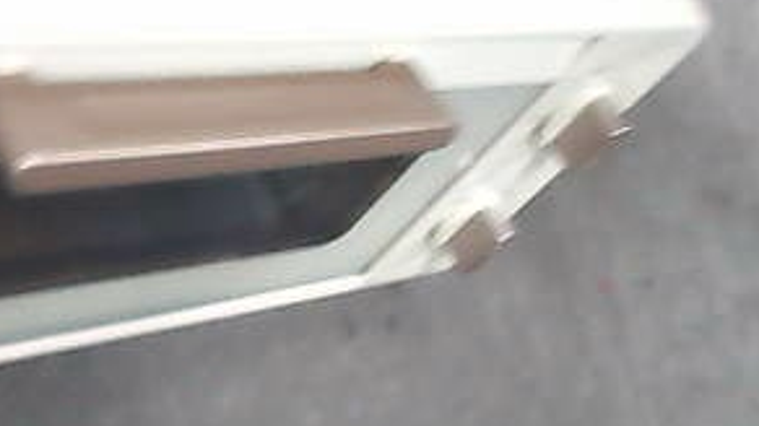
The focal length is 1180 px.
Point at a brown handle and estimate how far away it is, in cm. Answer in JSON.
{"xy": [58, 136], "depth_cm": 25.3}
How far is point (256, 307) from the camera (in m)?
0.484
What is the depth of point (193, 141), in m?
0.273
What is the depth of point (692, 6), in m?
0.426
